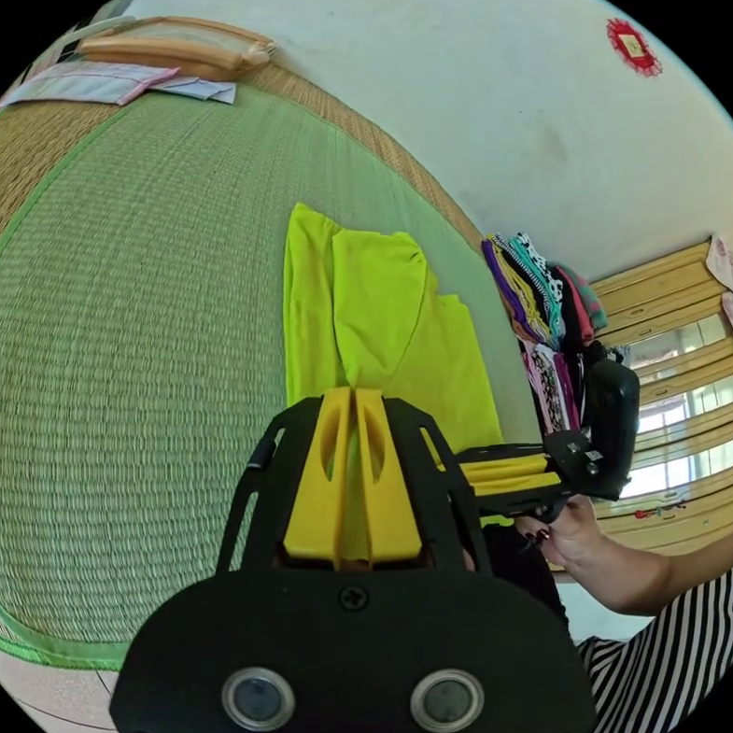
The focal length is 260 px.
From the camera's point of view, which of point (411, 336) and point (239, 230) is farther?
point (411, 336)

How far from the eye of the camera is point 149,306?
0.457 ft

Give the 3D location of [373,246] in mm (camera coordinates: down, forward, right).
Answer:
(-146, 303, 9)

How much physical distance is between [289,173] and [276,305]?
226 mm

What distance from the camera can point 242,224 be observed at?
21.8 centimetres

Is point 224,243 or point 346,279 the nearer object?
point 224,243

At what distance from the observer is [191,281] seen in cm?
16.7

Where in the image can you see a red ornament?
[634,45]

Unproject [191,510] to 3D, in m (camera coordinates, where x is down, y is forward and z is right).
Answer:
(0.081, 0.117, -0.102)

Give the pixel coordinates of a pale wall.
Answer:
[500,103]

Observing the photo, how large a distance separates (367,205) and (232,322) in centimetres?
33.7

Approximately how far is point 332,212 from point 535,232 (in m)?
1.280

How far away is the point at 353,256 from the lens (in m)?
0.274

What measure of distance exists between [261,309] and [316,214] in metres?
0.138

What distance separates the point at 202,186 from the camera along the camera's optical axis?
196 mm

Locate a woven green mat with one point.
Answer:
(117,336)

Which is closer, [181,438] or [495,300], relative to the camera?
[181,438]

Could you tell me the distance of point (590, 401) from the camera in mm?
1060

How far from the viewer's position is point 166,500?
0.358ft

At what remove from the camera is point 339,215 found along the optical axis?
0.333 m
